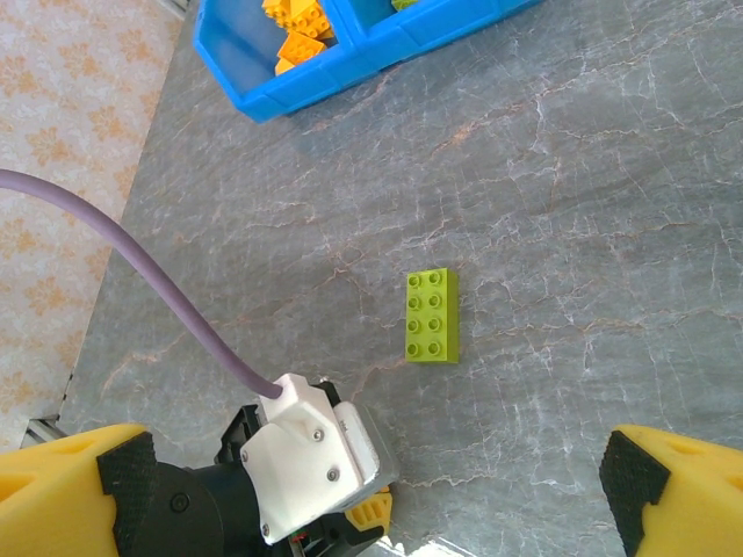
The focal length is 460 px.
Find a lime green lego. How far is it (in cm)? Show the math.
Location: (432, 312)
Edges: (431, 269), (431, 361)
Size in pixels = 361 - 269 = 92 px
Real size: about 6.2 cm
Depth = focal length * real size / size in pixels = 460 * 6.2 / 92 = 31.0 cm
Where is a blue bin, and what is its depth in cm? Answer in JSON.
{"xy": [238, 41], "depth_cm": 46.2}
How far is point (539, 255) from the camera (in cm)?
29.8
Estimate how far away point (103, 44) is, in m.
0.709
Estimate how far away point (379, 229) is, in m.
0.381
